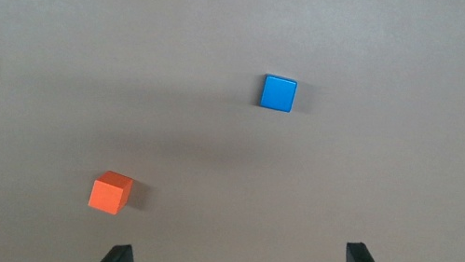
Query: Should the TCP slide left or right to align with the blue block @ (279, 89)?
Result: Right.
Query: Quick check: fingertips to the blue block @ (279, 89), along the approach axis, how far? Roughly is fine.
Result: About 16 inches.
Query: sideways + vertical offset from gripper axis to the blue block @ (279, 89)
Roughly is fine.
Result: 2 inches right, then 2 inches up.
